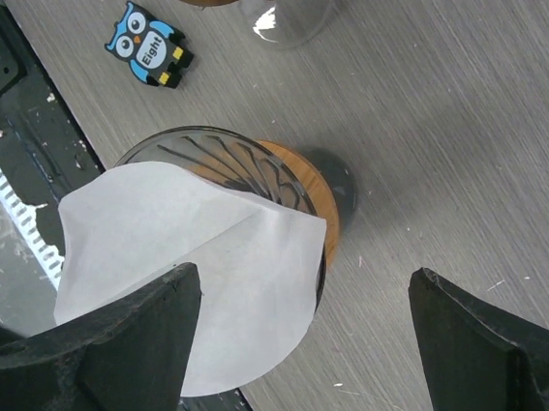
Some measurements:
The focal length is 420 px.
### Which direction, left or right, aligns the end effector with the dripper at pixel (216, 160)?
Left.

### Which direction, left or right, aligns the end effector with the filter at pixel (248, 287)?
Left.

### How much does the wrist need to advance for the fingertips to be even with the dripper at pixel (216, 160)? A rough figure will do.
2 inches.

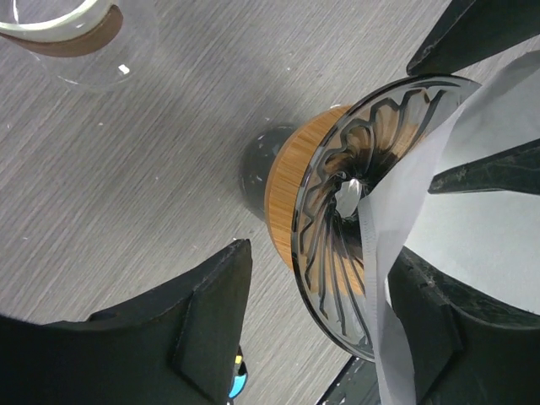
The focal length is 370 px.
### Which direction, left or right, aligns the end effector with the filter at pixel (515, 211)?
Right.

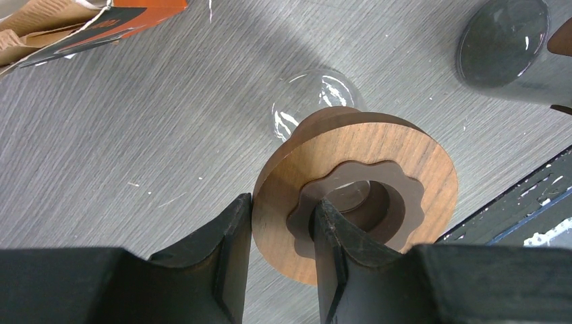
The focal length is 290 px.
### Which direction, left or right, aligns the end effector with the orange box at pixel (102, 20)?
Left.

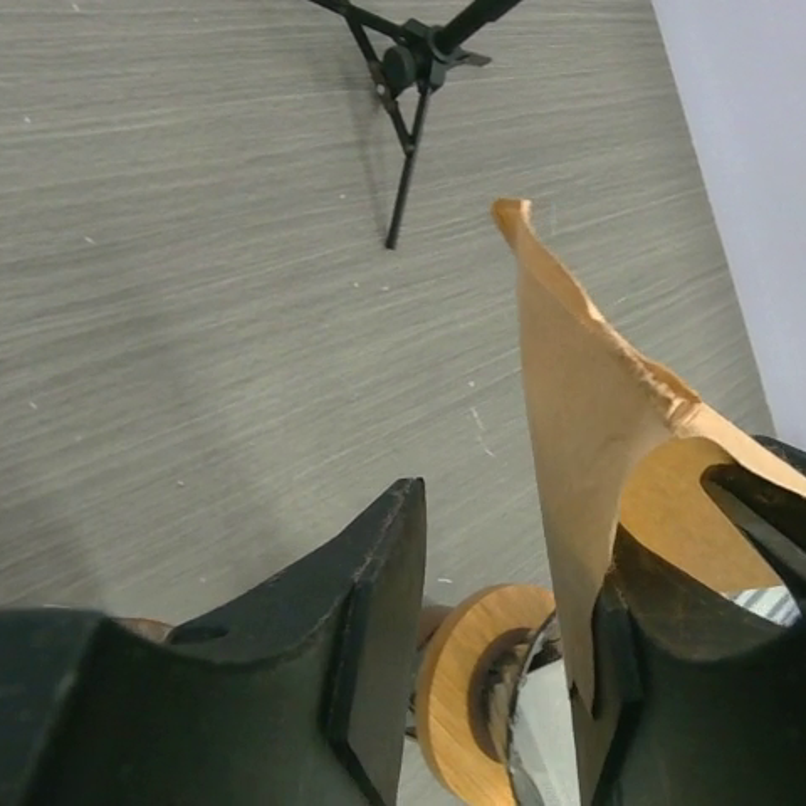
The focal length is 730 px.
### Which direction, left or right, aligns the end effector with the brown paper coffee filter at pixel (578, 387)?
Right.

